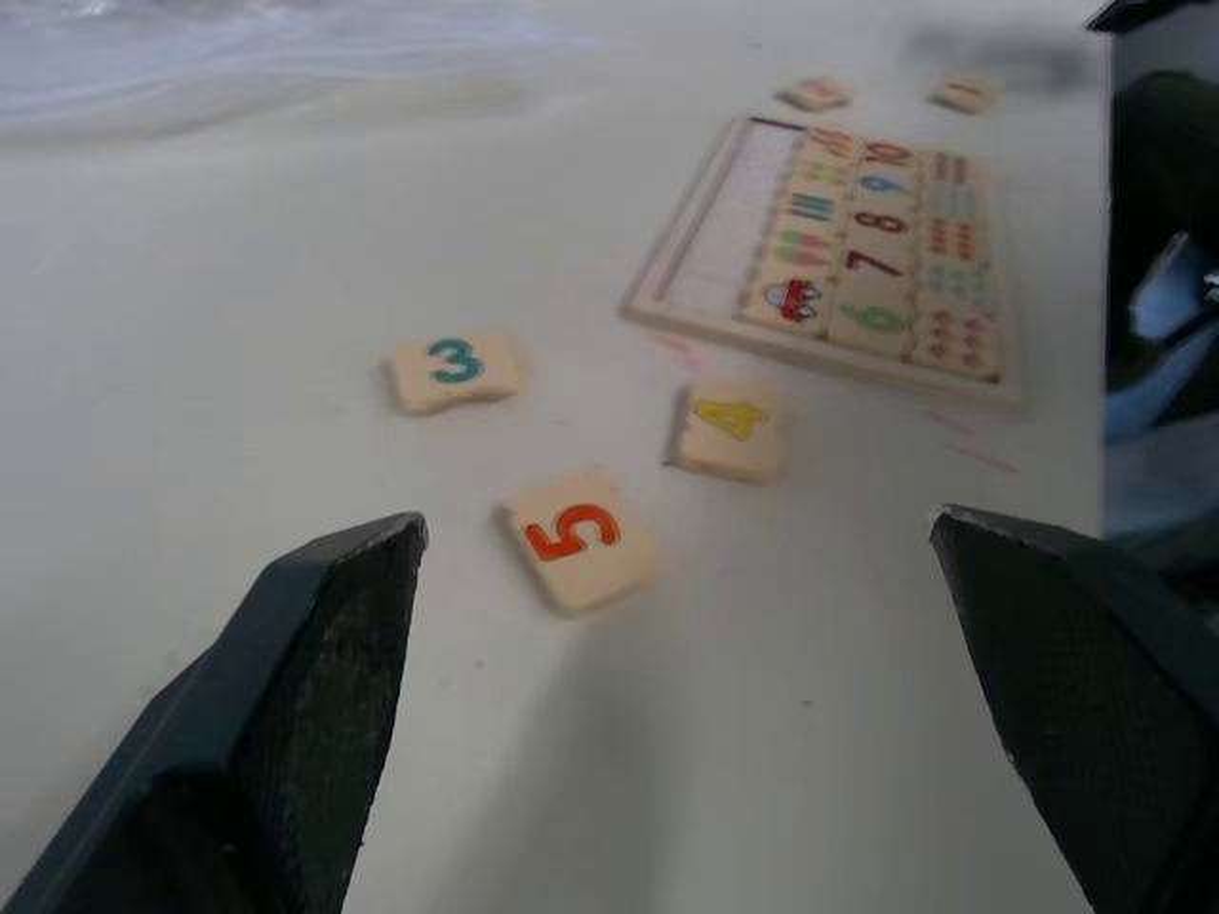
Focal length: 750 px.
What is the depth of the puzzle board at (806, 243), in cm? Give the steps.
Physical size ≈ 12.7 cm
Edge pixels: (679, 216), (1003, 285)
Size in pixels = sqrt((1003 - 679)^2 + (285 - 216)^2) = 331 px
Distance = focal length * physical size / size in pixels = 750 * 12.7 / 331 = 28.8 cm
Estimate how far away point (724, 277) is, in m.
0.27
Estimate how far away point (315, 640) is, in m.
0.07
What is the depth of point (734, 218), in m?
0.30
